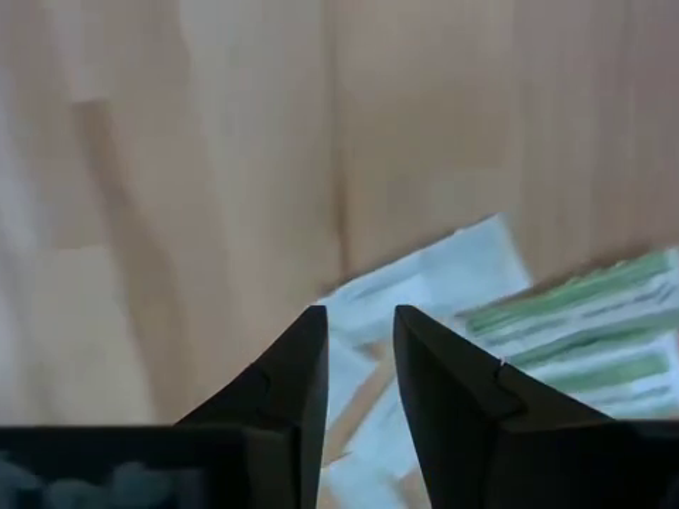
Please tell me the depth of point <378, 207> as seen from the camera. Reply in plain English.
Its depth is about 133 millimeters.

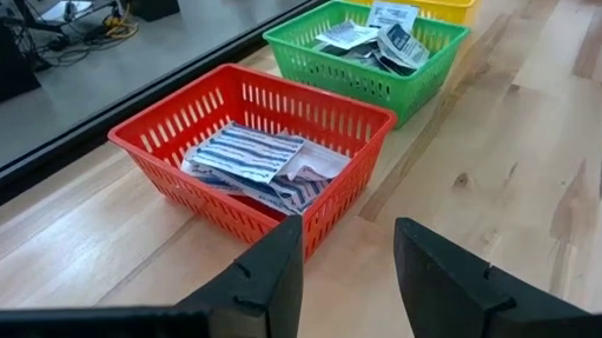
Please tell me the depth of point <597, 192> as seen from the camera. Reply in plain English.
Its depth is about 252 millimeters.

